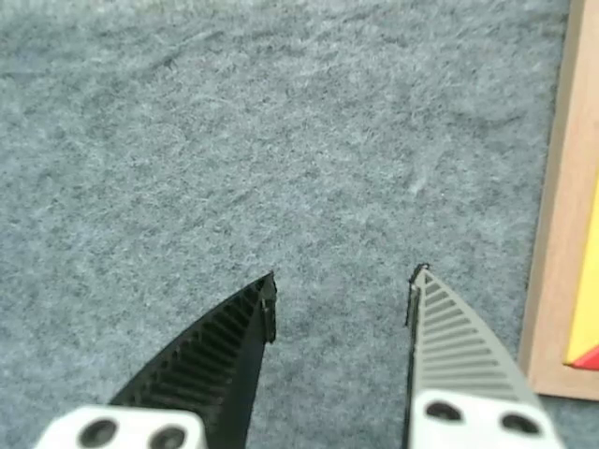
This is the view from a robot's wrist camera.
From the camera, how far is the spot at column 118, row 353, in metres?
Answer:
That's 0.148 metres.
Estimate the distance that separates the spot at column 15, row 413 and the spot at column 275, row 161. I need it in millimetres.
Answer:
Approximately 134 millimetres.
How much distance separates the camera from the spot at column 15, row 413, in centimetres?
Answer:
Close to 15.5 centimetres.
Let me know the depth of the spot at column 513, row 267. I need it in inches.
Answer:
The spot at column 513, row 267 sits about 5.2 inches away.
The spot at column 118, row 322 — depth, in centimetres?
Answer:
14.6 centimetres or so.
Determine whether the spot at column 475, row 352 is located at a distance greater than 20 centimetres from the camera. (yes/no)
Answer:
no
